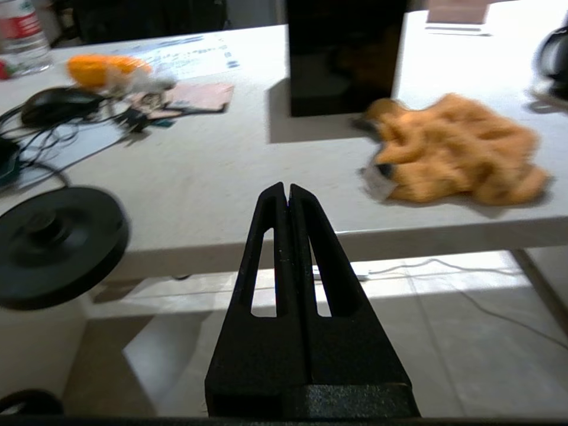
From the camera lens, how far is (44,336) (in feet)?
3.450

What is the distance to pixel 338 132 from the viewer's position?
1.568ft

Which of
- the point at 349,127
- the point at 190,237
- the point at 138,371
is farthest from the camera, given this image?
the point at 138,371

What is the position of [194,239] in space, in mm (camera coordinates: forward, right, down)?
(351, -83, 24)

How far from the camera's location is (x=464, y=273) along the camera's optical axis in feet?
4.381

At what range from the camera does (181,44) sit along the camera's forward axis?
29.61 inches

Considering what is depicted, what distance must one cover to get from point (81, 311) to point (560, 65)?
1.372m

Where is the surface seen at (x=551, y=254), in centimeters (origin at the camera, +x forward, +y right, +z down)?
(122.1, 79.4, 12.5)

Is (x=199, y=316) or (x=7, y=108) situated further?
(x=199, y=316)

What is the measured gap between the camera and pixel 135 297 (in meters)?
1.352

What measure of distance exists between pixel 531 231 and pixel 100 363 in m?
1.236

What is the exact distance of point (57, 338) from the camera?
1.108 m

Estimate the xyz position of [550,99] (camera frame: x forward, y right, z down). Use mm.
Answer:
(500, 324, -139)

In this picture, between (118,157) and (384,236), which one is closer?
(384,236)

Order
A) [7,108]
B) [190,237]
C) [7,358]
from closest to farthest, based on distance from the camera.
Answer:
1. [190,237]
2. [7,108]
3. [7,358]

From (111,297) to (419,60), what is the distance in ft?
4.041

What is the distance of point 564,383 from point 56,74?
141.4 centimetres

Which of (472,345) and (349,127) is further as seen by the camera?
(472,345)

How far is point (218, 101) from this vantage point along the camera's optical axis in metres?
0.556

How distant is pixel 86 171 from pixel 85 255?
15.7 centimetres

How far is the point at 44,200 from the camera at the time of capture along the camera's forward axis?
0.377 m

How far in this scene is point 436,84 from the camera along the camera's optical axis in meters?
0.559

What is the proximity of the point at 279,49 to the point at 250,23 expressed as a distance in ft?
3.469
